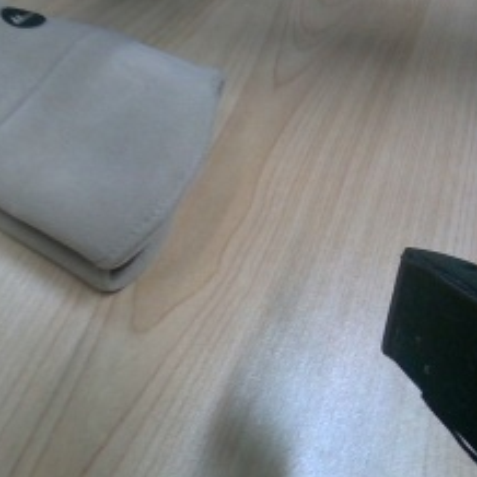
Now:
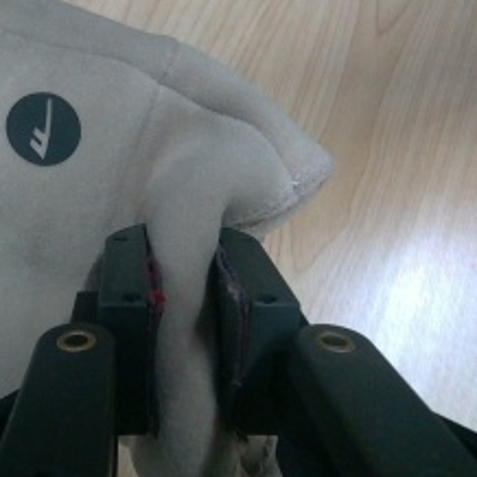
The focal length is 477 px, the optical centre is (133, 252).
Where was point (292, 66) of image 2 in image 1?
hidden
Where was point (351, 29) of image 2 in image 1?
[246, 75]
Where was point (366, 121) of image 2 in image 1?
[253, 164]
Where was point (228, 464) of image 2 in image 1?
out of view
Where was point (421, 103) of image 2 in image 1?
[317, 157]
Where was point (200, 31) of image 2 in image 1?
hidden
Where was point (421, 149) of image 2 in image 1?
[315, 204]
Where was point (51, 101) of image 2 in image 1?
out of view
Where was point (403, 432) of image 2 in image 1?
on the gripper
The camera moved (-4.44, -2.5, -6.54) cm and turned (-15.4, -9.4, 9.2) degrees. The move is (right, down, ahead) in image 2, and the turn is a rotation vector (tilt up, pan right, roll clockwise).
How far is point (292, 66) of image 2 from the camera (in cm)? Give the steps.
In image 1: hidden, so can't triangulate
Depth by eye: about 22.8 cm
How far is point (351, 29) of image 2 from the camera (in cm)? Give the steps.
In image 1: (246, 75)
Lens distortion: small
Corrected for the turn = (246, 75) rotated by (15.4, 9.4, -9.2) degrees = (311, -135)
Parallax in y = -135 - 29 = -164 px
Pixels from centre = -135 - 252 = -387 px
Depth = (focal length * move down - pixels from centre * move ahead) / parallax = (477 * (-2.5) - (-387) * (-6.54)) / (-164) = (-1192.5 - 2530.98) / (-164) = -3723.48 / (-164) = 22.7 cm
